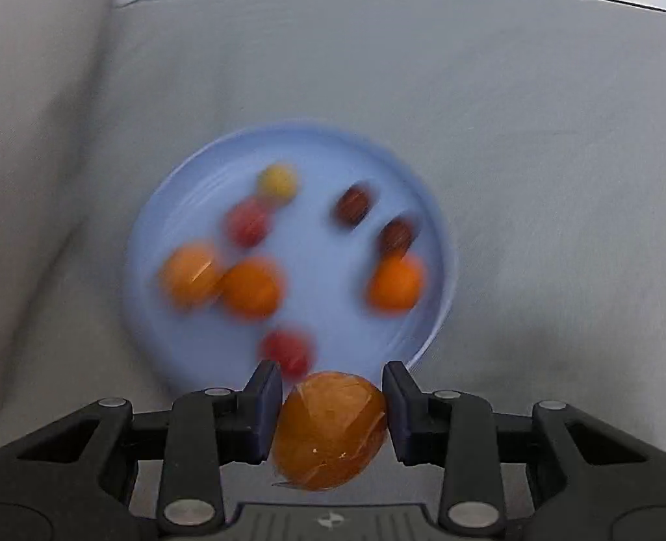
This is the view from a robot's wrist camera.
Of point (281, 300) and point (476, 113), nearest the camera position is point (281, 300).
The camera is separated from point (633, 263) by 0.31 meters.
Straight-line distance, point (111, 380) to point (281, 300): 0.11 meters.
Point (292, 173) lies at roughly 0.31 meters from the camera.
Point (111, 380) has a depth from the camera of 0.25 meters.
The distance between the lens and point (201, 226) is 0.31 meters.
